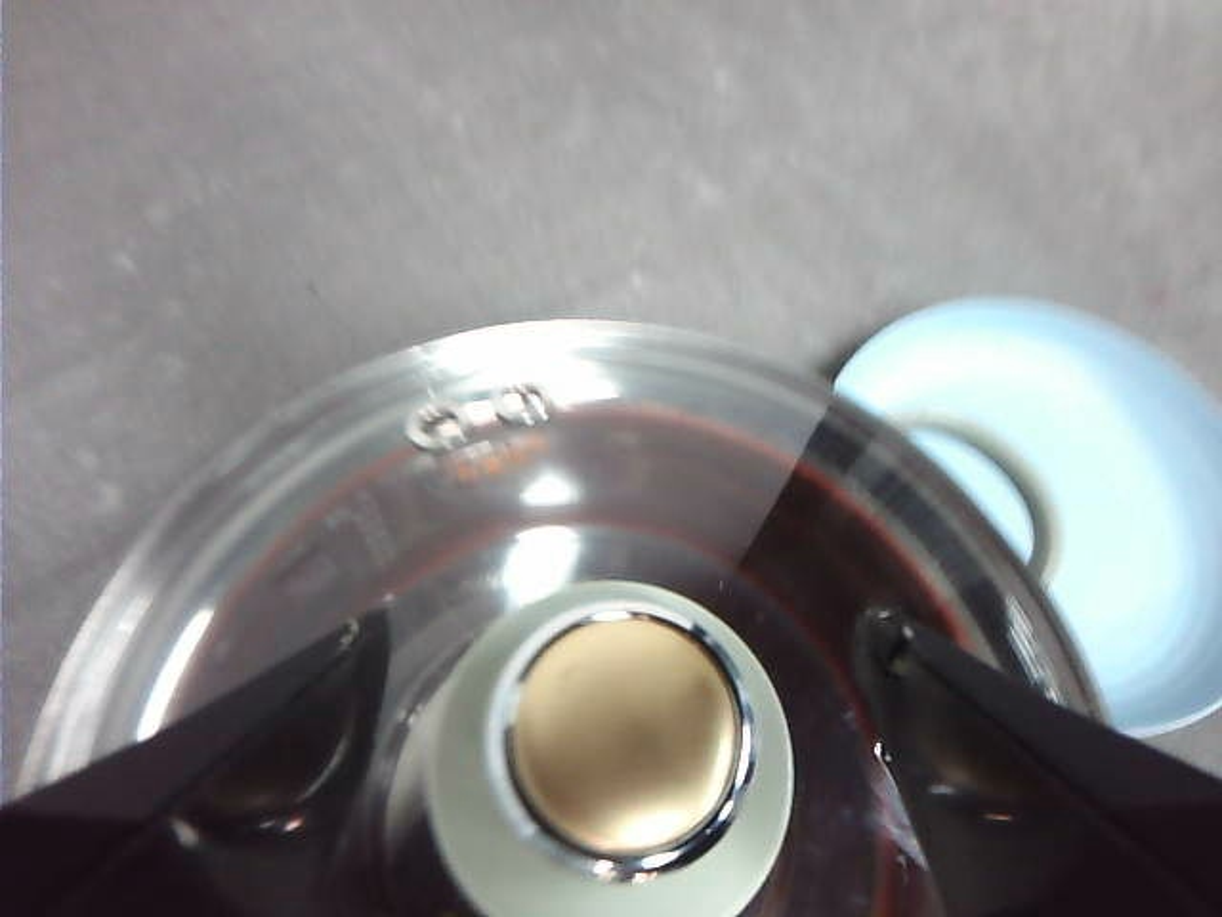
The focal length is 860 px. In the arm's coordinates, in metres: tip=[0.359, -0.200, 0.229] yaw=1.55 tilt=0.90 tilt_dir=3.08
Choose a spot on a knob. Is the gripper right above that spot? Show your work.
Knob: pixel (625, 736)
Where the gripper would land: (618, 683)
Gap right in the picture ~ 0.001 m
Gap up in the picture ~ -0.010 m
Picture right, in the arm's axes = (cos(yaw), sin(yaw)) = (cos(1.55), sin(1.55)) = (0.021, 1.000)
Picture up, in the arm's axes = (-sin(yaw), cos(yaw)) = (-1.000, 0.021)
Move = gap right * picture right + gap up * picture up = 0.001 * (0.021, 1.000) + (-0.010) * (-1.000, 0.021) = (0.010, 0.001) m
Goal = tip + move = (0.359, -0.200) + (0.010, 0.001) = (0.369, -0.199) m
Length of the move = sqrt(0.010**2 + 0.001**2) = 0.010 m
Lined up (within 0.02 m)? 0.010 < 0.02, so yes
